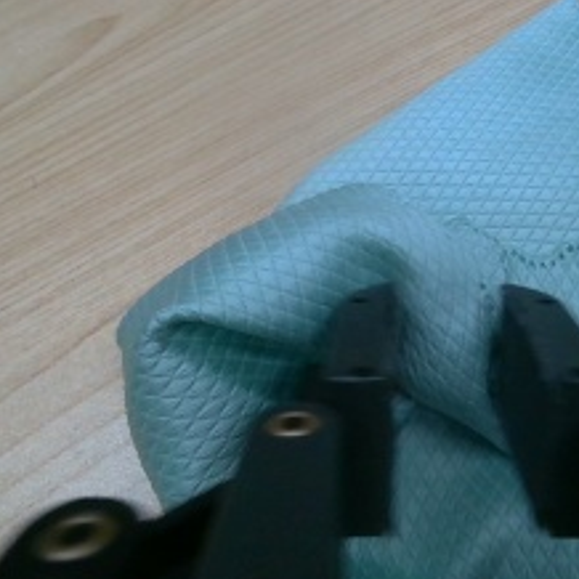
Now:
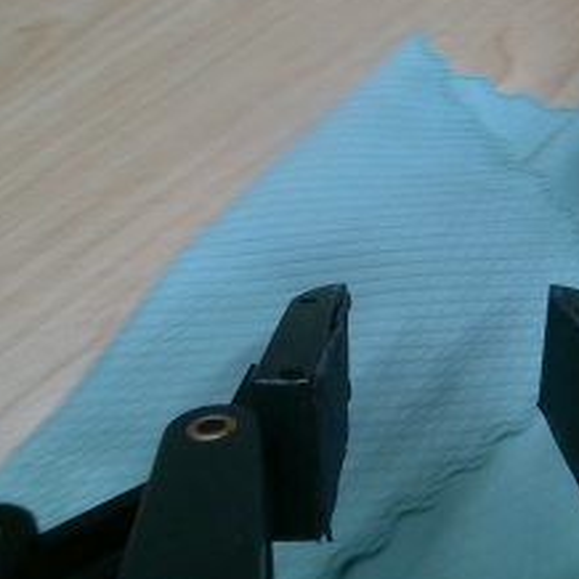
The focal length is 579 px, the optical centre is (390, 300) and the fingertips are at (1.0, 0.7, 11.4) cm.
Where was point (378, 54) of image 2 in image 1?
[528, 12]
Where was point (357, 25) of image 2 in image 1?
out of view
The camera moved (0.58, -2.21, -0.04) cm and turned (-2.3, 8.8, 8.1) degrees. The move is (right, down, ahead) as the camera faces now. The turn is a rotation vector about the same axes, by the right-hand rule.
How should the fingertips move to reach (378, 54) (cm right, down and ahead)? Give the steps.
In image 1: (528, 12)
Lens distortion: small
With the camera's turn undone = (528, 12) rotated by (2.3, -8.8, -8.1) degrees = (396, -22)
Parallax in y = -22 - 54 = -76 px
Pixels from centre = -22 - 300 = -322 px
Depth = (focal length * move down - pixels from centre * move ahead) / parallax = (579 * (-2.21) - (-322) * (-0.04)) / (-76) = (-1279.59 - 12.88) / (-76) = -1292.47 / (-76) = 17.0 cm
Right of the camera = (x - centre x) * depth / focal length = (378 - 390) * 17.0 / 579 = -0.4 cm
Down from the camera = (y - centre y) * depth / focal length = (54 - 300) * 17.0 / 579 = -7.2 cm
Offset = (right, down, depth) - fingertips = (-0.4, -7.2, 17.0) - (1.0, 0.7, 11.4) = (-1.4, -7.9, 5.6) cm
Would the fingertips close on that exact spot? no
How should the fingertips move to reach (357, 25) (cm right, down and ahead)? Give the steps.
In image 1: out of view, so can't triangulate
Estimated depth ≈ 17.2 cm
Right of the camera = (x - centre x) * depth / focal length = (357 - 390) * 17.2 / 579 = -1.0 cm
Down from the camera = (y - centre y) * depth / focal length = (25 - 300) * 17.2 / 579 = -8.2 cm
Offset = (right, down, depth) - fingertips = (-1.0, -8.2, 17.2) - (1.0, 0.7, 11.4) = (-2.0, -8.9, 5.8) cm
Would the fingertips close on that exact spot? no
